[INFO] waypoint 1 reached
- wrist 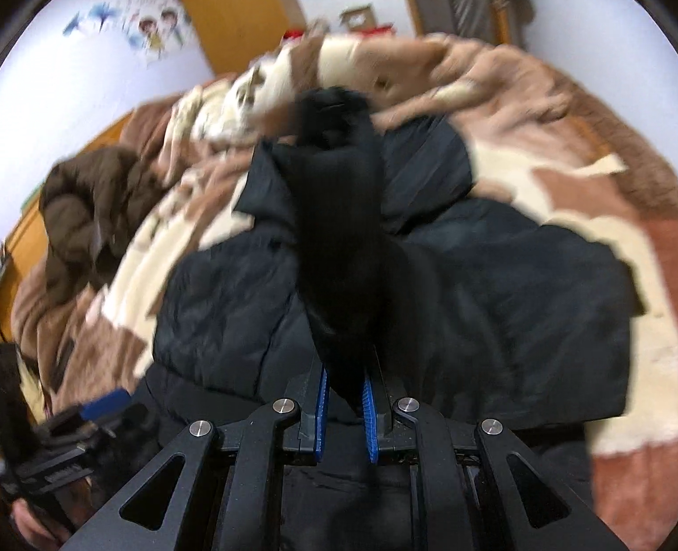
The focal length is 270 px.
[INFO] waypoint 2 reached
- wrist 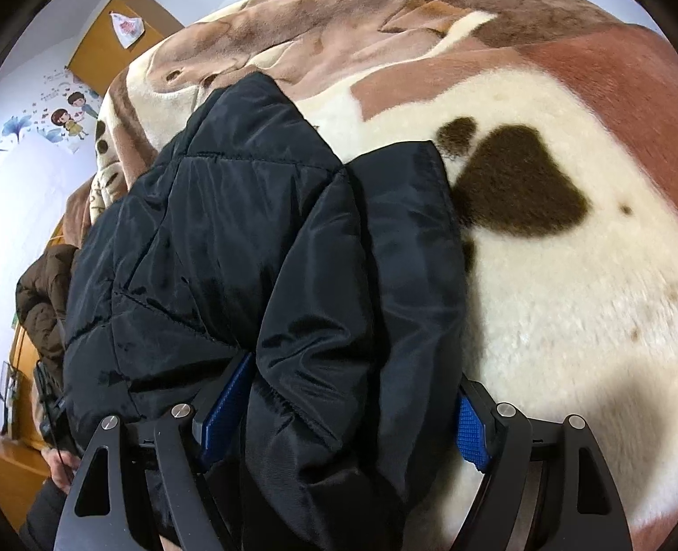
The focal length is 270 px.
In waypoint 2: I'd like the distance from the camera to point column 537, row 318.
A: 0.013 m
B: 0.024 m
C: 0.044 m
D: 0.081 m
D
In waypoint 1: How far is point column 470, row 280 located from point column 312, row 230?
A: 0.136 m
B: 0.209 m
A
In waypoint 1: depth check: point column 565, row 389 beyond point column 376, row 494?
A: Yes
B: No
B
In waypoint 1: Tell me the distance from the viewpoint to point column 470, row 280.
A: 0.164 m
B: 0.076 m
A
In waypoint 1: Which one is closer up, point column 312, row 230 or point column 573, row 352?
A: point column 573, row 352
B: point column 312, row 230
B
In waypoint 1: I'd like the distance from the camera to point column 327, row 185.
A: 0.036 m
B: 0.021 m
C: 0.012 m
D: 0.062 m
D
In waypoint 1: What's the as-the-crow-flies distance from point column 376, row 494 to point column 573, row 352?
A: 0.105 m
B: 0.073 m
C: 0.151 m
C
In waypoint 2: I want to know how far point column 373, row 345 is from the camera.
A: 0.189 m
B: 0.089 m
B
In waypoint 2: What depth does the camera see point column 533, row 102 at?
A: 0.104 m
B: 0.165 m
A
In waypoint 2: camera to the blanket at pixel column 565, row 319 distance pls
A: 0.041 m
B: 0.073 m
B
